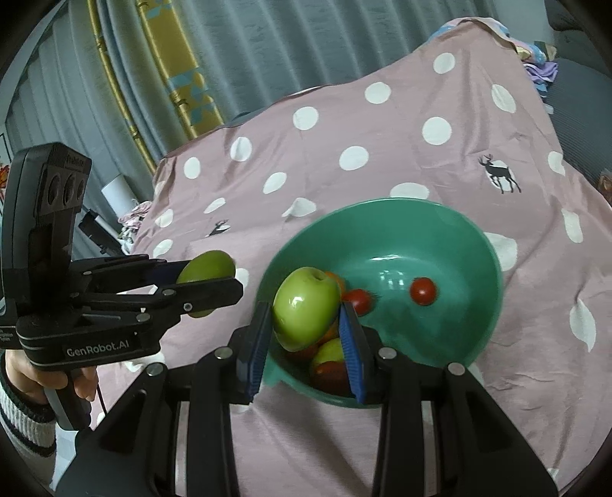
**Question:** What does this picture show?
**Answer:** A gripper holds a green apple over a bowl of produce on a polka-dot cloth, with another gripper at the left.

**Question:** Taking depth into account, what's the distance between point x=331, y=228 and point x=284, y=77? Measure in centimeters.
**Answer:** ~88.7 cm

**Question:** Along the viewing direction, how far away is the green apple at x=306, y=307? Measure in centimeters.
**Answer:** ~10.7 cm

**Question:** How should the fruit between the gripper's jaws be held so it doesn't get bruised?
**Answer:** Gently, with a light, even grip.

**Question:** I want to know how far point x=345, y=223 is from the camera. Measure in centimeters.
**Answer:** ~25.9 cm

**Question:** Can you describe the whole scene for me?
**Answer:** A green bowl with some fruit and small red tomatoes sits on a pinkish cloth with white spots and a few deer figures. One gripper holds a green apple at the bowl, while a hand at the left works a second black gripper that has another green, round item at its jaws. Grey-blue curtains with yellow bands hang in the background.

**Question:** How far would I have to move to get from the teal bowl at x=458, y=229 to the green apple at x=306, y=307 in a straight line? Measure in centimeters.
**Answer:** ~16.6 cm

